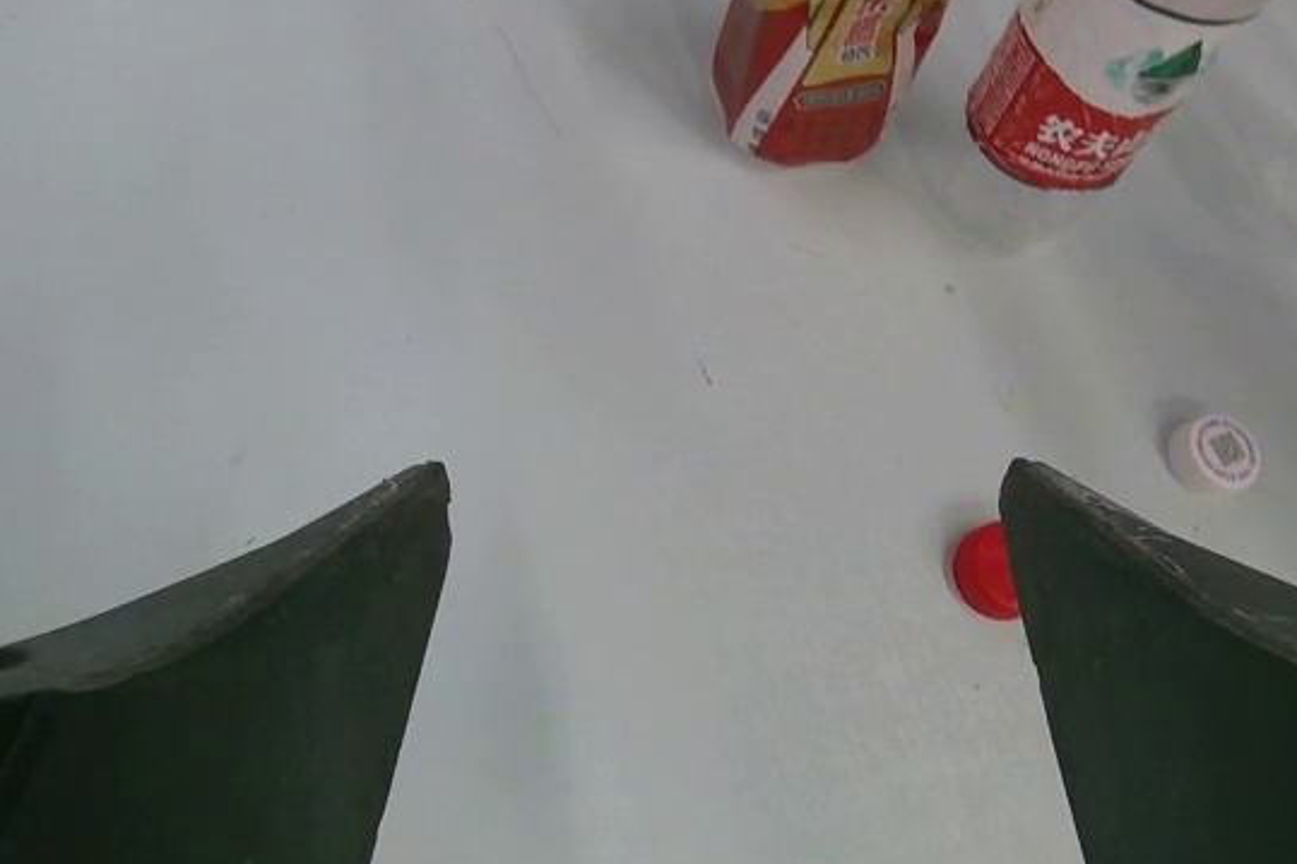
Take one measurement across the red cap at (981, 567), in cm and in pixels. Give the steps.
True size ≈ 2.8 cm
Edges: (974, 532), (992, 616)
Size in pixels = √((992 − 974)² + (616 − 532)²) = 86 px
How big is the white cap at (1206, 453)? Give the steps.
True size ≈ 3.2 cm
Edges: (1168, 453), (1257, 453)
Size in pixels = 1257 − 1168 = 89 px
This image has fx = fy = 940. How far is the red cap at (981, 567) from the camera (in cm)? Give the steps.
Distance from the camera = focal length × true size / size in pixels = 940 × 2.8 / 86 = 30.6 cm
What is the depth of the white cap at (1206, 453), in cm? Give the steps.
Distance from the camera = focal length × true size / size in pixels = 940 × 3.2 / 89 = 33.8 cm
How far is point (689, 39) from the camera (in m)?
0.393
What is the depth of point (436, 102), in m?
0.356
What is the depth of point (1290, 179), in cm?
42.4
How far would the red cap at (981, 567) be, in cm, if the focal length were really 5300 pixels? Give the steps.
Distance from the camera = focal length × true size / size in pixels = 5300 × 2.8 / 86 = 172.6 cm
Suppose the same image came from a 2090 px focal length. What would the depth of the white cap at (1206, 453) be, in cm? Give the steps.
Distance from the camera = focal length × true size / size in pixels = 2090 × 3.2 / 89 = 75.1 cm
